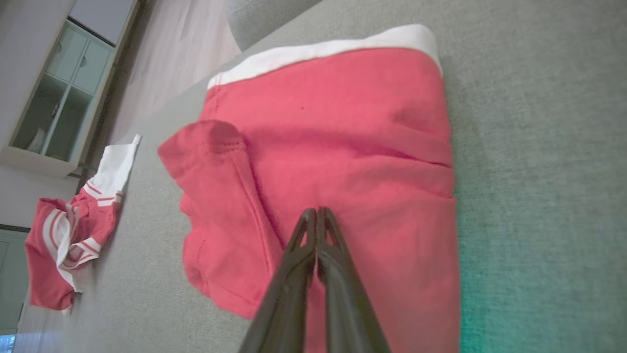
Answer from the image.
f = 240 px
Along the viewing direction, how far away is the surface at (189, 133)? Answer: About 11.7 cm.
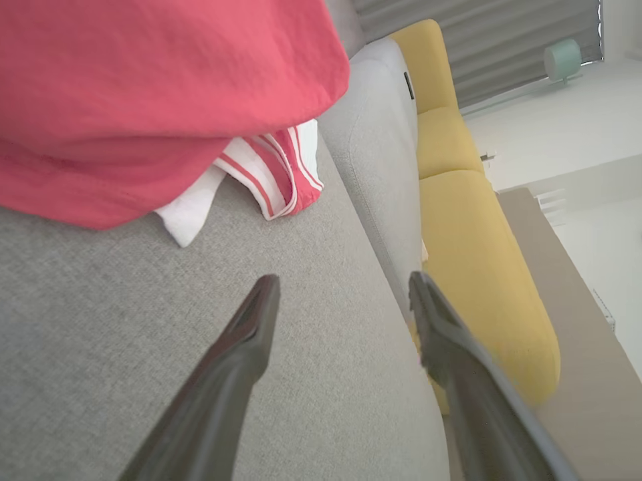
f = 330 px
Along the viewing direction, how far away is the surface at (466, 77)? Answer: About 337.4 cm.
